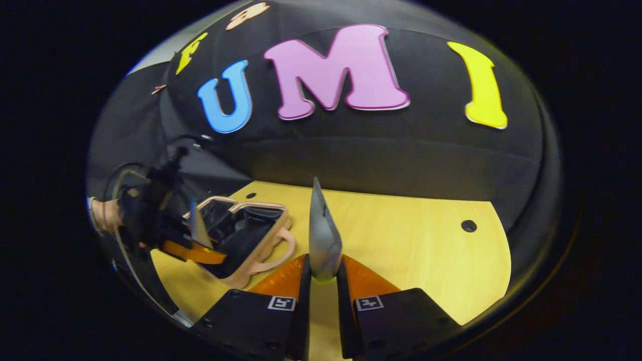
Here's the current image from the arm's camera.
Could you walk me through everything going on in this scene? A gripper with orange and black fingers holds a grey, pointed object above a pale wooden table. To the left, an open pinkish case with a dark interior sits on the table near another dark device with an orange part. Behind them is a black cloth backdrop decorated with large colourful letters, including a blue U, a pink M and a yellow I.
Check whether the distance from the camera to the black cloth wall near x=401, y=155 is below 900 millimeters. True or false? true
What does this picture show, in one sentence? A fisheye view of a gripper holding a grey, pointed object over a pale wooden table, with an open pinkish case and colourful letters on a black backdrop.
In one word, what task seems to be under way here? Packing
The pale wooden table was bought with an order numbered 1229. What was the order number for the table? 1229
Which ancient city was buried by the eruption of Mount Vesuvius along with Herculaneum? Pompeii
